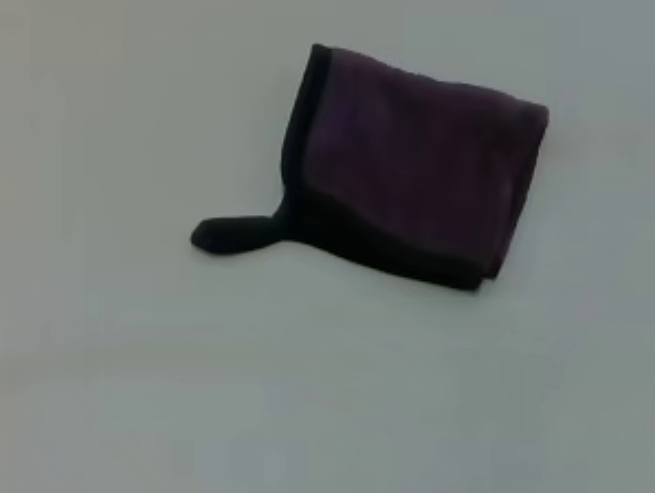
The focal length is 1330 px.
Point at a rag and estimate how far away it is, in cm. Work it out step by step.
Location: (418, 166)
Edge pixels: (347, 261), (399, 70)
Apparent size = √((399 - 347)² + (261 - 70)²) = 198 px
Real size ≈ 9.2 cm
Depth = focal length · real size / apparent size = 1330 · 9.2 / 198 = 61.8 cm
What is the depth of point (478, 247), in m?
0.595
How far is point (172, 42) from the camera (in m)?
0.663
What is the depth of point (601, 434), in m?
0.566
